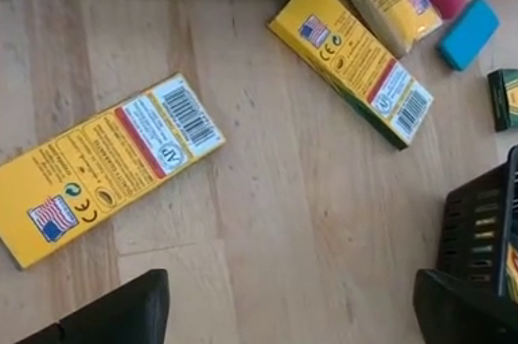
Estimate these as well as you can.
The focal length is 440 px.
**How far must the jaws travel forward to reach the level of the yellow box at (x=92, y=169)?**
7.1 cm

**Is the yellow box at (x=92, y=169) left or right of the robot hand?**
Left

